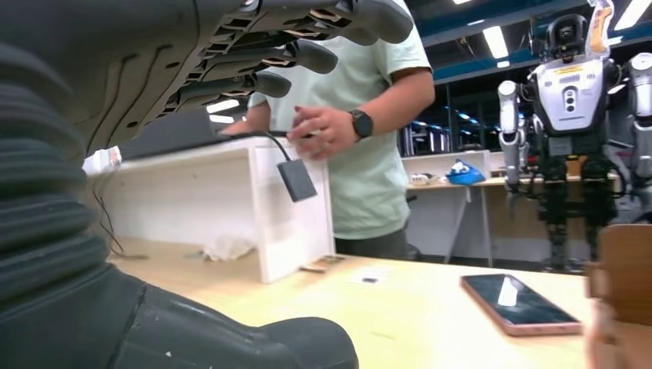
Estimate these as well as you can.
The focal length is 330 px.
Would you say the point at (608, 256) sits under 20 in away from the camera? (Y/N) Y
Determine the distance from the point at (387, 250) to the point at (608, 256). I need it in inches. approximately 25.1 in
From the camera's point of view, which is nearer: the point at (309, 142) or the point at (387, 250)? the point at (309, 142)
